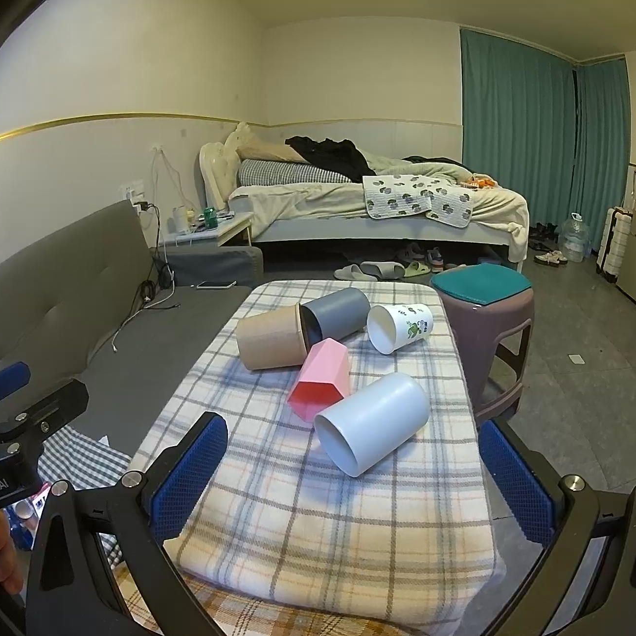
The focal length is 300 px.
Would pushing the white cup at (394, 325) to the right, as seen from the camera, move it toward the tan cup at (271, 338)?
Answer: No.
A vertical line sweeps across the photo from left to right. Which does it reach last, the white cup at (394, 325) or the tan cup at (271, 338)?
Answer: The white cup.
